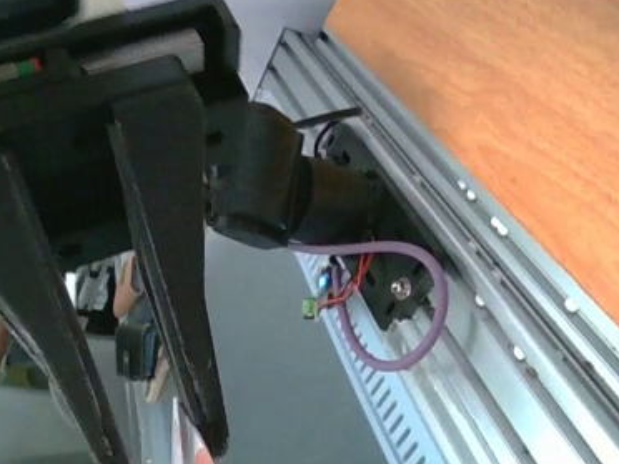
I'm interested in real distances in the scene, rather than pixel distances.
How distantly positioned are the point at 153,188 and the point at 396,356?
1.080ft

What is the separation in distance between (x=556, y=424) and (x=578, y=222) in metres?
0.102

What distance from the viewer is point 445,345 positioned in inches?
16.10

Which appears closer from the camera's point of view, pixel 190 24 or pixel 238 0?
pixel 190 24

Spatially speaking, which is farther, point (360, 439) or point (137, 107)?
point (360, 439)

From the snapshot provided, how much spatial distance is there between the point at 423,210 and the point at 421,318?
7.3 cm

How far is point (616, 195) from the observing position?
1.108ft

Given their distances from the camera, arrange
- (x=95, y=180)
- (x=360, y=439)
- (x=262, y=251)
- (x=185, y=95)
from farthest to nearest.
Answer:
(x=262, y=251) → (x=360, y=439) → (x=95, y=180) → (x=185, y=95)

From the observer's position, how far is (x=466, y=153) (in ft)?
1.438

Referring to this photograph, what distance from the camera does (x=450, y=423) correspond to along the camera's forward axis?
387 millimetres

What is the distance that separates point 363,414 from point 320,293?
4.27 inches

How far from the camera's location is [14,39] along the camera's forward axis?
0.127 metres

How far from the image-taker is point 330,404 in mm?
501

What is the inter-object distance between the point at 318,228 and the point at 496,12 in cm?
17.8

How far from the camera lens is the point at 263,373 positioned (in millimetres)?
606

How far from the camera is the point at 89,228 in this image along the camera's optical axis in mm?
176

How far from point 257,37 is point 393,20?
22.7 cm

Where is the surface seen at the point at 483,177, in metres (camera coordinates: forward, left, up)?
(0.420, -0.104, 0.033)

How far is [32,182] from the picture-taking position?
0.497 ft

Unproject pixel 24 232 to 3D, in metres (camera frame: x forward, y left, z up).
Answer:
(0.129, 0.059, 0.000)

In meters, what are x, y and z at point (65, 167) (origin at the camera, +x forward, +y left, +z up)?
(0.152, 0.058, 0.016)

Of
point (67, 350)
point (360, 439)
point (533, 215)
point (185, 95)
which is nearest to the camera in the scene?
point (67, 350)

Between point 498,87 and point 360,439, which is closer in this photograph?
point 498,87
